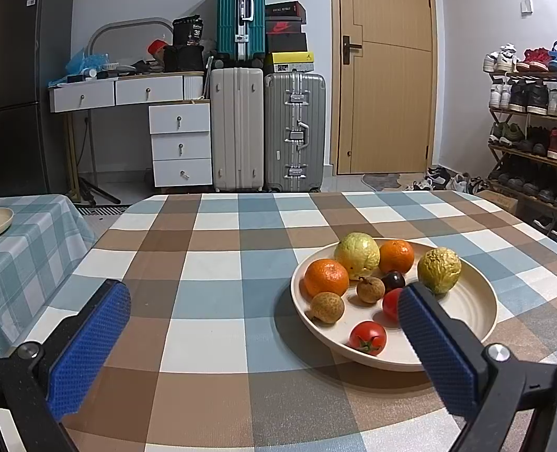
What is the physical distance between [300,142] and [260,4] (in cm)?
95.4

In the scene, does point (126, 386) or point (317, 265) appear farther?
point (317, 265)

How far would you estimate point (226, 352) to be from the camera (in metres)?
0.270

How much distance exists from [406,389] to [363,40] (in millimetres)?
2917

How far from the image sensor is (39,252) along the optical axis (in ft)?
2.199

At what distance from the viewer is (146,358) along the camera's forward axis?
25.3cm

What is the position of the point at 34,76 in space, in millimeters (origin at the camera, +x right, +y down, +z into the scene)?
(-1533, -896, 1422)

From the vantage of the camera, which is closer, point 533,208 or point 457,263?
point 457,263

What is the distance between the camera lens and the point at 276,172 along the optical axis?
2.031 meters

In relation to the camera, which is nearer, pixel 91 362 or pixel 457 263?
pixel 91 362

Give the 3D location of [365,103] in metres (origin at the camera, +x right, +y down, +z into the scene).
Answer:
(0.792, -1.081, 2.672)

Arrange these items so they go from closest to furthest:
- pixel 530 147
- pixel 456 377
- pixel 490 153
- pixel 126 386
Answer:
pixel 456 377 < pixel 126 386 < pixel 530 147 < pixel 490 153

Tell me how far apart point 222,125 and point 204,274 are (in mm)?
1640

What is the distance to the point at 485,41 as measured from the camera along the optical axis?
1997 millimetres

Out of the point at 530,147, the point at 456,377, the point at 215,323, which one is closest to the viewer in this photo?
the point at 456,377

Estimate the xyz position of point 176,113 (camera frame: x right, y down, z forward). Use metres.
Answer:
(-0.619, -0.675, 1.800)

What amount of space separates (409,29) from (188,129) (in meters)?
2.323

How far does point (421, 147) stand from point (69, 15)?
3390mm

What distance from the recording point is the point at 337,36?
2.393 metres

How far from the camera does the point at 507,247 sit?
0.442 metres

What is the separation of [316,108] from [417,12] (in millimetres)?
1809

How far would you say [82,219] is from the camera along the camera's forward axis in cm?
98.1

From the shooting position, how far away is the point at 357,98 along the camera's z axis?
2.641 meters
